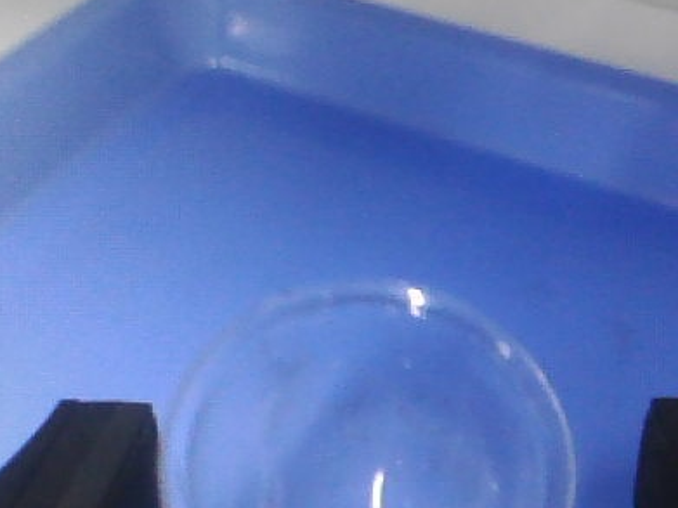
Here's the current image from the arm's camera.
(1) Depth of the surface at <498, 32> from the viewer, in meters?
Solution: 0.341m
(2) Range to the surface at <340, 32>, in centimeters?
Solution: 28.7cm
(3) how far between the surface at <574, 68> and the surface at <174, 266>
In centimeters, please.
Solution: 13.7cm
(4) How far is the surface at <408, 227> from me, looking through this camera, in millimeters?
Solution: 255mm
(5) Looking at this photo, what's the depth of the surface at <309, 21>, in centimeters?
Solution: 29.1cm
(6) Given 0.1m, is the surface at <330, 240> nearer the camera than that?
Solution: no
